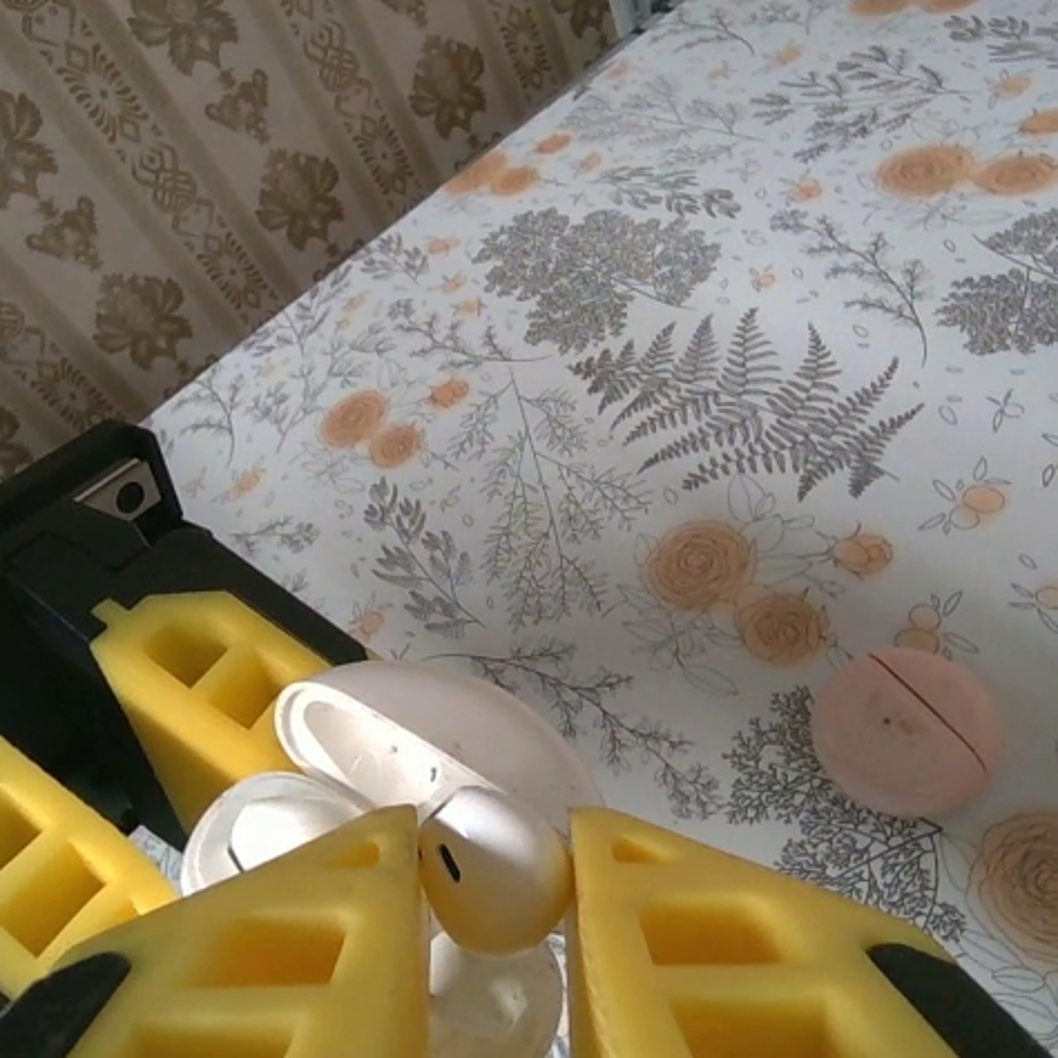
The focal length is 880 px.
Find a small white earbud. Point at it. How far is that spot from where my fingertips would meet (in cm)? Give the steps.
Where the fingertips would meet: at (495, 853), depth ≈ 9.3 cm
Small white earbud: at (494, 867), depth ≈ 8.2 cm
Ahead = object depth - fingertip depth = 8.2 - 9.3 = -1.1 cm
Right of the fingertips ≈ 0.0 cm
Down from the fingertips ≈ -0.3 cm
Straight-line distance = sqrt(ahead^2 + right^2 + down^2) = sqrt((-1.1)^2 + 0.0^2 + (-0.3)^2) = 1.1 cm
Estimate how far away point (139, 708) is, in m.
0.122
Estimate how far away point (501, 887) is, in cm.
8.2
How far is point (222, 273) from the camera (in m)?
0.621
